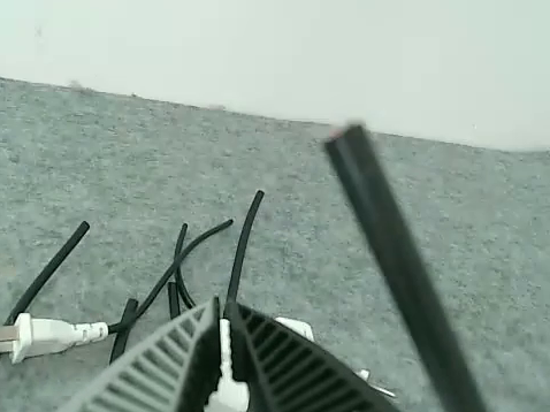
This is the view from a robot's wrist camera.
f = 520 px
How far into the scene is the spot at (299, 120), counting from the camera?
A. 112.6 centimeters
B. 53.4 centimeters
B
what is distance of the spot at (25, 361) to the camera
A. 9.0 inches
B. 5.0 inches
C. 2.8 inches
A
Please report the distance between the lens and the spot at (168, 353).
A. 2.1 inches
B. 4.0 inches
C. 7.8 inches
B
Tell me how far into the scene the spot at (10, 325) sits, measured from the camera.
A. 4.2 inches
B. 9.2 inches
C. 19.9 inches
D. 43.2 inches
B
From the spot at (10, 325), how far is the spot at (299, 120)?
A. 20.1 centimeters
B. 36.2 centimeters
B
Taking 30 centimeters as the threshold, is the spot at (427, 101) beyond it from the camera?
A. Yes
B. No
A
